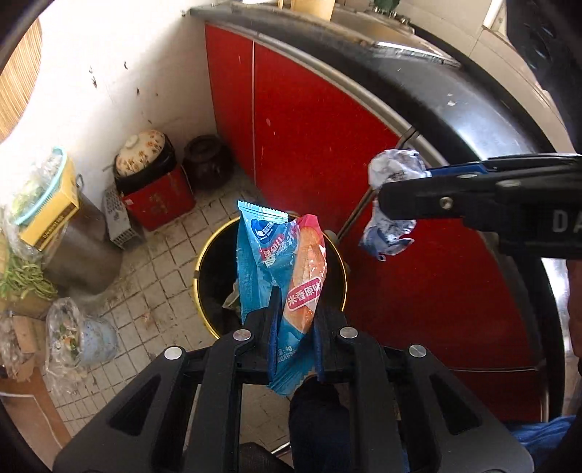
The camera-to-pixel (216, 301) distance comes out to 40 cm.
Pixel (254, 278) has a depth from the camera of 15 cm.
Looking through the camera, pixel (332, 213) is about 47 cm away.
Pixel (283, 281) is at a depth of 14 cm.
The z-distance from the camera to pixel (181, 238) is 87 cm.
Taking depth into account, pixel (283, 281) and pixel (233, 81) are 64 cm apart.
